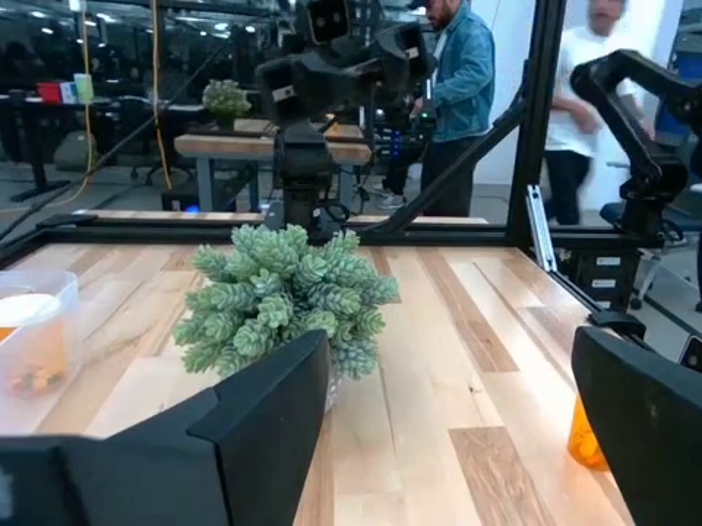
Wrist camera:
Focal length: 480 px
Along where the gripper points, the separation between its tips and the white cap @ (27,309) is 221 millimeters.
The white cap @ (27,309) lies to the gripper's left.
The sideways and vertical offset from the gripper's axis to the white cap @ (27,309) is 300 millimeters to the left and 93 millimeters down.
